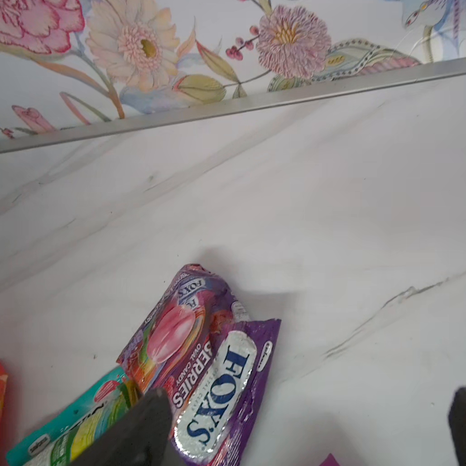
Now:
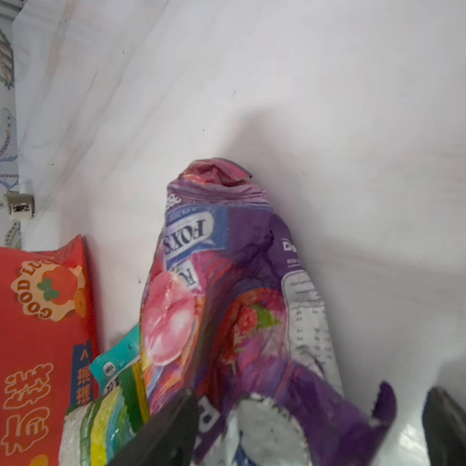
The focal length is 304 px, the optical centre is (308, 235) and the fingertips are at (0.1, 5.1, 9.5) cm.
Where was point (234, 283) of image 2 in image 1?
[213, 305]
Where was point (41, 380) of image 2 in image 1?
out of view
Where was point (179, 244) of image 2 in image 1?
[188, 291]
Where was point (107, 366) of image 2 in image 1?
[37, 442]
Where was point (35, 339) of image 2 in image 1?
out of view
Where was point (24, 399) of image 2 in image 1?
out of view
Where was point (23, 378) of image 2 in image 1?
out of view
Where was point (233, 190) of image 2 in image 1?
[208, 273]
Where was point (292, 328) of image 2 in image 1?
[239, 319]
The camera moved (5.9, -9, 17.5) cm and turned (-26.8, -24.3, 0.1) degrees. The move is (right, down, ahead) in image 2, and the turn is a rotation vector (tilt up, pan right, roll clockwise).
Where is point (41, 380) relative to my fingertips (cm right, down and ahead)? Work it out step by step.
Same point in image 1: out of view, so can't triangulate
Depth by eye ~ 24.3 cm
Right of the camera ~ -21.4 cm
Down from the camera ~ 10.8 cm
From the fingertips = (right, down, depth) - fingertips = (-21.4, 10.8, 24.3) - (0.1, 5.1, 9.5) = (-21.5, 5.7, 14.8) cm
If I closed now, would that point be between the fingertips? no
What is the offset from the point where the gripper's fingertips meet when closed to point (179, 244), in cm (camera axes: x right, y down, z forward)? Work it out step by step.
Same point in image 1: (188, 291)
Lens distortion: small
Without the rotation = (188, 291) rotated by (26.8, 24.3, -0.1) degrees = (324, 145)
Shift in x = 324 - 179 = 145 px
Pixels from centre = 324 - 308 = 16 px
Depth = (focal length * move right - pixels from centre * move ahead) / shift = (304 * 5.9 - 16 * 17.5) / 145 = (1793.6 - 280) / 145 = 1513.6 / 145 = 10.4 cm
Right of the camera = (x - centre x) * depth / focal length = (179 - 308) * 10.4 / 304 = -4.4 cm
Down from the camera = (y - centre y) * depth / focal length = (244 - 235) * 10.4 / 304 = 0.3 cm
From the fingertips = (right, down, depth) - fingertips = (-4.4, 0.3, 10.4) - (0.1, 5.1, 9.5) = (-4.5, -4.8, 0.9) cm
If I closed now, would that point be between the fingertips? no
